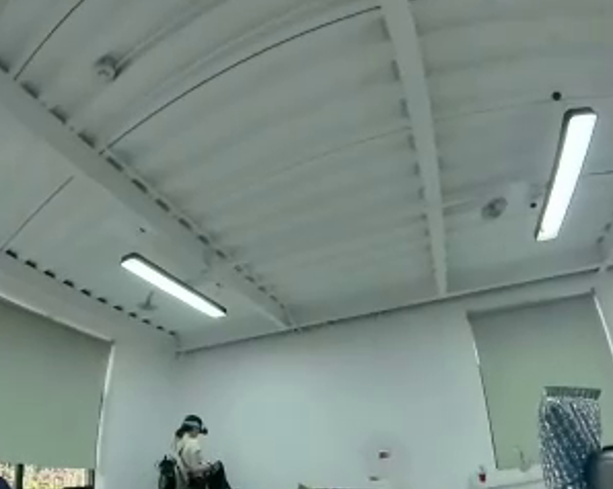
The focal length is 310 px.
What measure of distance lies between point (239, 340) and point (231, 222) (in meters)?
2.100

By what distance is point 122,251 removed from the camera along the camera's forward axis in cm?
270.1

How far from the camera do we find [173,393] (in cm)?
388.8

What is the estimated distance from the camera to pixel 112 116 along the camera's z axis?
5.552ft

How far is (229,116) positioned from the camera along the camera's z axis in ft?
5.817

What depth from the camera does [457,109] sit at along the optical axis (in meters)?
1.712

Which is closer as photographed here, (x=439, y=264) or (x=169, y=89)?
(x=169, y=89)

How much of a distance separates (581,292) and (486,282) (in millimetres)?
1126

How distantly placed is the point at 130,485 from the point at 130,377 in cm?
136.6

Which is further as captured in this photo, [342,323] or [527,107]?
[342,323]

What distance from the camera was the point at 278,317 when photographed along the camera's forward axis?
3.443 metres

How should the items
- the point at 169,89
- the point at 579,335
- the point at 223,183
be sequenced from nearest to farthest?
the point at 169,89, the point at 223,183, the point at 579,335

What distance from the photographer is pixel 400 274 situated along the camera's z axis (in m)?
3.082

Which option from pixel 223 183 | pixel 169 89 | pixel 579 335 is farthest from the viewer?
pixel 579 335

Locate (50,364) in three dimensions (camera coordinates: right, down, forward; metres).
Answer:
(-2.832, 1.105, 2.714)

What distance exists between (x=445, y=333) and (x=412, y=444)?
3.969 feet

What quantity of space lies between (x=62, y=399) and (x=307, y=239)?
10.337 feet

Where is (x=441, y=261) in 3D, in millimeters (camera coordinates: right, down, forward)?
(1175, 115, 2599)

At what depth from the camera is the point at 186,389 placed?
3.864 metres

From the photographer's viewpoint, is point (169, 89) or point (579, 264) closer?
point (169, 89)

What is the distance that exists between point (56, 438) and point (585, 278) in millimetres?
6045

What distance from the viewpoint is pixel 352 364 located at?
3.161 metres

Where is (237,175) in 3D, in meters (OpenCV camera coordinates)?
(-0.451, -0.462, 2.109)
